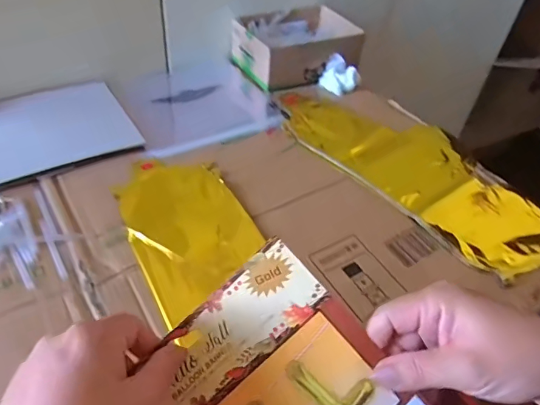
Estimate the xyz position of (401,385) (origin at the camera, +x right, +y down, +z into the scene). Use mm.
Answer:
(80, 111, 265)

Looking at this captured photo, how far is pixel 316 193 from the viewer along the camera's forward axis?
53.7cm

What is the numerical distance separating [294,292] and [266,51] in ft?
1.563

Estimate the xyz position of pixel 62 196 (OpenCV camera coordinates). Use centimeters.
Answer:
(-23.7, -0.7, 51.0)

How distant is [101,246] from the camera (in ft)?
1.516

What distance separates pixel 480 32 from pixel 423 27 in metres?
0.162

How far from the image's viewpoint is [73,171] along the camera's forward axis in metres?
0.543

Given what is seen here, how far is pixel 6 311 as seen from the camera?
0.400 metres

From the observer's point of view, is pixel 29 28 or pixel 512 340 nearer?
pixel 512 340

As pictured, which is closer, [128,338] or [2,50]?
[128,338]

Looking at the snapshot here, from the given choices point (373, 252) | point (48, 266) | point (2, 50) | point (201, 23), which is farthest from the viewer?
point (201, 23)

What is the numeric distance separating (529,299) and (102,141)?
53.9 centimetres

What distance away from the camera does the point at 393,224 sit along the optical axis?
518 millimetres

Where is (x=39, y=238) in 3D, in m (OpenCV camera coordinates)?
(-0.238, 0.037, 0.460)

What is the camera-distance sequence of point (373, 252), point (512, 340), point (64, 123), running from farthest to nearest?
point (64, 123) → point (373, 252) → point (512, 340)

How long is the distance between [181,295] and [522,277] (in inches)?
14.53

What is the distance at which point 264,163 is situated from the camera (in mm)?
573

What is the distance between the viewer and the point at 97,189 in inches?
20.45

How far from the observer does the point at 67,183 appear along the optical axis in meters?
0.528

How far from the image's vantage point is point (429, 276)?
47.5cm

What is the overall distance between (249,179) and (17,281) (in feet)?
0.899

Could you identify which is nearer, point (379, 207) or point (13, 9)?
point (379, 207)

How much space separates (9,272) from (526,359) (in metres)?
0.438
